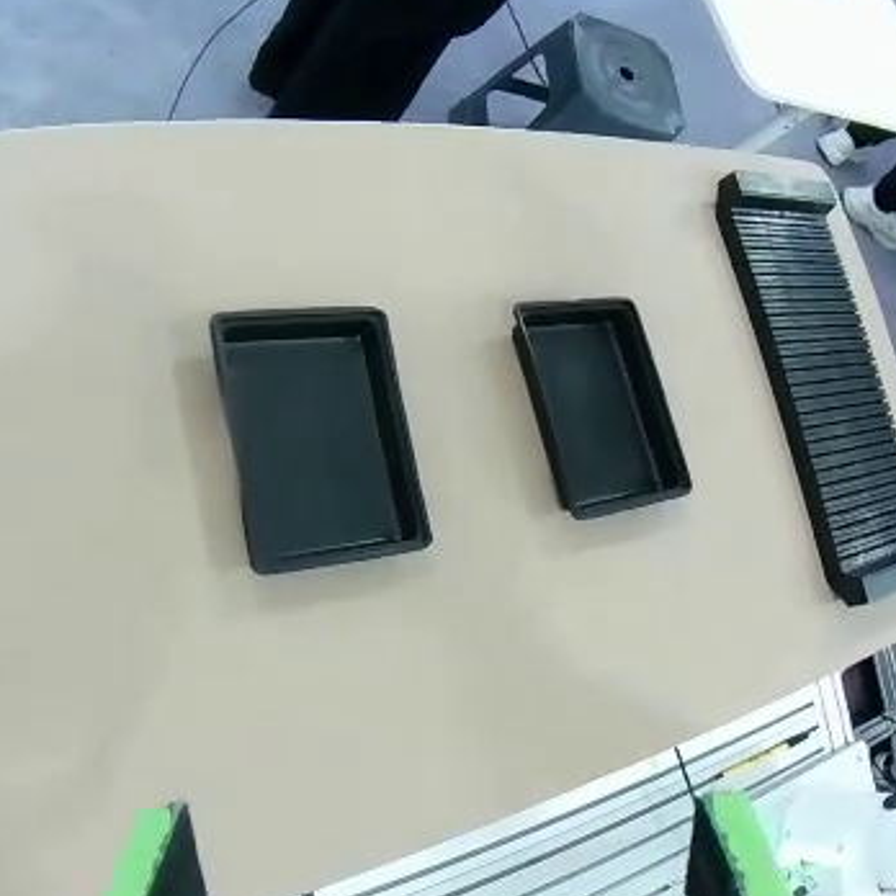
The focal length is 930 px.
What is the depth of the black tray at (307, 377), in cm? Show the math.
True span ≈ 12.9 cm
Opposite edges: (235, 447), (405, 417)
Apparent span = √((405 - 235)² + (447 - 417)²) = 173 px
Distance = focal length · true span / apparent span = 930 · 12.9 / 173 = 69.3 cm
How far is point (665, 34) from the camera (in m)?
2.380
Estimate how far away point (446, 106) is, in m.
1.947
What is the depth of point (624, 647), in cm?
78.1
